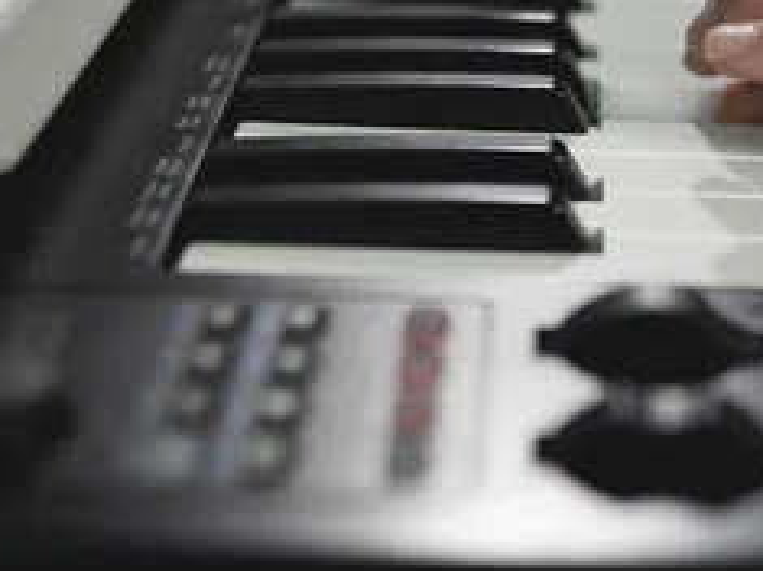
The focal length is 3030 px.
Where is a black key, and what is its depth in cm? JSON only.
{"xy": [387, 215], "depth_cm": 68.9}
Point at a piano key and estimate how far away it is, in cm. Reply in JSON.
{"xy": [534, 264], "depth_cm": 67.9}
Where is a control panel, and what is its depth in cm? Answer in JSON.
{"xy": [443, 423], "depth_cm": 61.3}
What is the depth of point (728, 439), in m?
0.600
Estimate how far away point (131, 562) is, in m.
0.575
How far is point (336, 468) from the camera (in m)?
0.595
